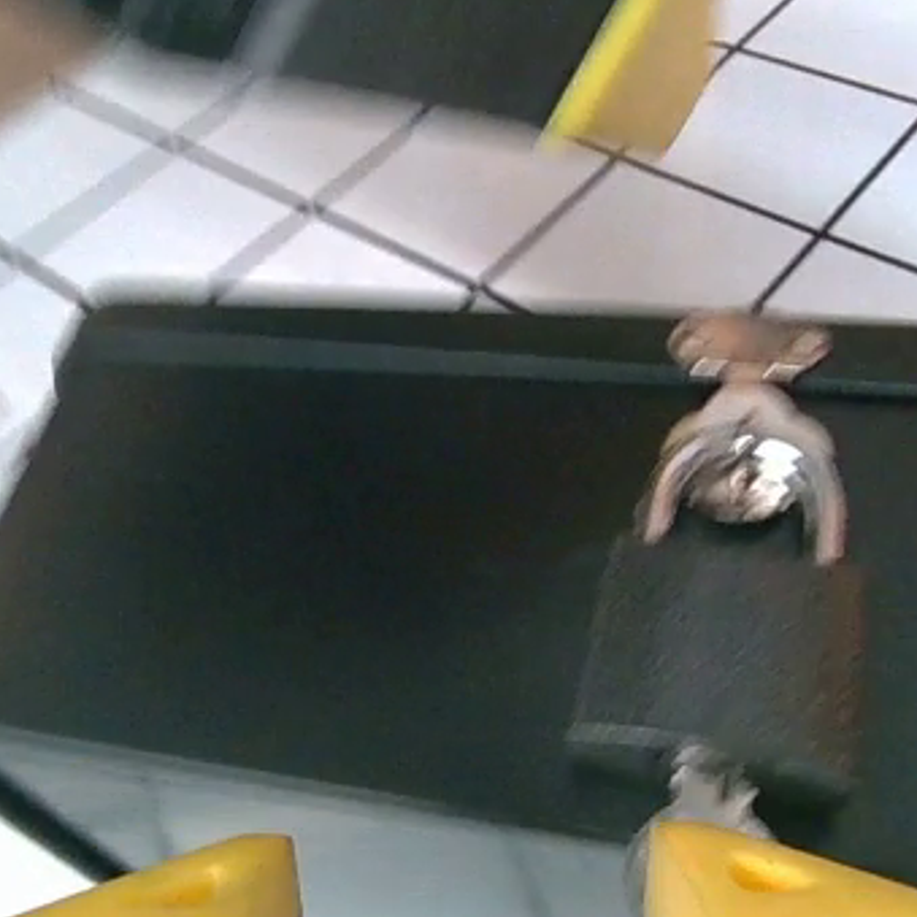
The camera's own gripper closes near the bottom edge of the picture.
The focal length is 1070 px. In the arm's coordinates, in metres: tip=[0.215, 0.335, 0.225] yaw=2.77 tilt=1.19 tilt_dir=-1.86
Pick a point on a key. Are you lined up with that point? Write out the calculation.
Key: at (699, 780)
Going straight down, the gripper lands: below the image
Error right in the image ≈ 0.022 m
Error up in the image ≈ 0.020 m
Image right, in the arm's axes = (cos(yaw), sin(yaw)) = (cos(2.77), sin(2.77)) = (-0.932, 0.363)
Image up, in the arm's axes = (-sin(yaw), cos(yaw)) = (-0.363, -0.932)
Move = error right · image right + error up · image up = 0.022 · (-0.932, 0.363) + 0.020 · (-0.363, -0.932) = (-0.028, -0.011) m
Target = tip + move = (0.215, 0.335) + (-0.028, -0.011) = (0.187, 0.324) m
Distance to move = √((-0.028)² + (-0.011)²) = 0.030 m
Lined up (within 0.02 m)? 0.030 ≥ 0.02, so no
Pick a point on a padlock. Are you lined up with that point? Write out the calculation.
Padlock: at (715, 658)
Going straight down, the gripper lands: below the image
Error right in the image ≈ 0.026 m
Error up in the image ≈ 0.032 m
Image right, in the arm's axes = (cos(yaw), sin(yaw)) = (cos(2.77), sin(2.77)) = (-0.932, 0.363)
Image up, in the arm's axes = (-sin(yaw), cos(yaw)) = (-0.363, -0.932)
Move = error right · image right + error up · image up = 0.026 · (-0.932, 0.363) + 0.032 · (-0.363, -0.932) = (-0.036, -0.020) m
Target = tip + move = (0.215, 0.335) + (-0.036, -0.020) = (0.179, 0.315) m
Distance to move = √((-0.036)² + (-0.020)²) = 0.041 m
Lined up (within 0.02 m)? 0.041 ≥ 0.02, so no
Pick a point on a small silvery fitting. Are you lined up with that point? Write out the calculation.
Small silvery fitting: at (747, 347)
Going straight down, the gripper lands: below the image
Error right in the image ≈ 0.041 m
Error up in the image ≈ 0.088 m
Image right, in the arm's axes = (cos(yaw), sin(yaw)) = (cos(2.77), sin(2.77)) = (-0.932, 0.363)
Image up, in the arm's axes = (-sin(yaw), cos(yaw)) = (-0.363, -0.932)
Move = error right · image right + error up · image up = 0.041 · (-0.932, 0.363) + 0.088 · (-0.363, -0.932) = (-0.070, -0.067) m
Target = tip + move = (0.215, 0.335) + (-0.070, -0.067) = (0.145, 0.268) m
Distance to move = √((-0.070)² + (-0.067)²) = 0.097 m
Lined up (within 0.02 m)? 0.097 ≥ 0.02, so no
